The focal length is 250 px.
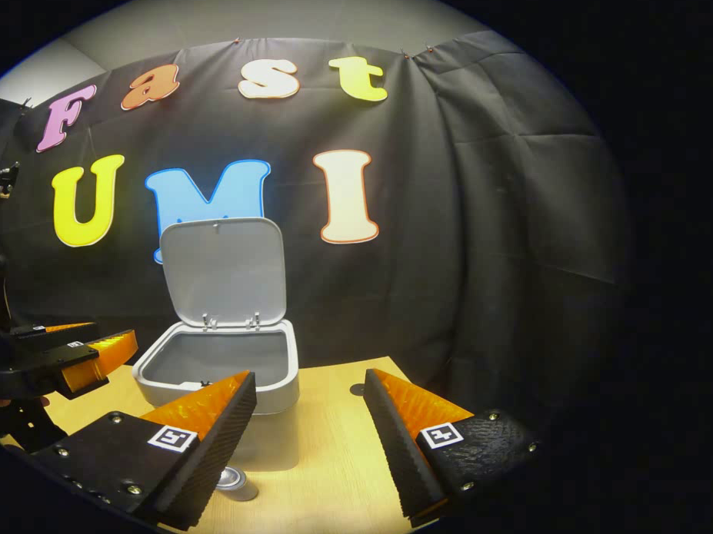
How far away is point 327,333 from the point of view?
708mm

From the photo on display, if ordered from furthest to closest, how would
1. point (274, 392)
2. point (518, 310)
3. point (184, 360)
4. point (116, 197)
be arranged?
point (518, 310) → point (116, 197) → point (184, 360) → point (274, 392)

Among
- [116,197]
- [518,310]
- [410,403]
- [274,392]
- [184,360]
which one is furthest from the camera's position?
[518,310]

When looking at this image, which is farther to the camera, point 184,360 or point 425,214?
point 425,214

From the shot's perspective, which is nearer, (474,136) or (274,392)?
(274,392)

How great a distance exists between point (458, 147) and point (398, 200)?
357mm

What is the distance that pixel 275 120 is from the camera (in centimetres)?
56.3

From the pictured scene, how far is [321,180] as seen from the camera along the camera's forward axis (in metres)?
0.635

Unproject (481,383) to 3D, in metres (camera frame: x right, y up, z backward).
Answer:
(0.460, -0.444, -0.696)

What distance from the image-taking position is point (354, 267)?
707mm

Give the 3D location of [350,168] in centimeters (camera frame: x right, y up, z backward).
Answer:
(-0.8, 31.7, -65.7)

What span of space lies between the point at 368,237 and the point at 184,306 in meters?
0.521

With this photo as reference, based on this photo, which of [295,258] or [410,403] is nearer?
[410,403]

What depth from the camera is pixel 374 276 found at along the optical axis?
2.405ft

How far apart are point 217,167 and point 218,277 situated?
0.409 m

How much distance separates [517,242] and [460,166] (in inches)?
13.84

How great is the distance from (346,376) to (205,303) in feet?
1.583

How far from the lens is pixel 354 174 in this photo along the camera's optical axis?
26.14 inches

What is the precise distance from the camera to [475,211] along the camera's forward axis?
29.10 inches

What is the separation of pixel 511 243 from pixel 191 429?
817 mm

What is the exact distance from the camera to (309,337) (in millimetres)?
690

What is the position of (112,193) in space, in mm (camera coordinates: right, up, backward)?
(-647, 243, -393)

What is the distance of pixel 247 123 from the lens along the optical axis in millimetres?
536
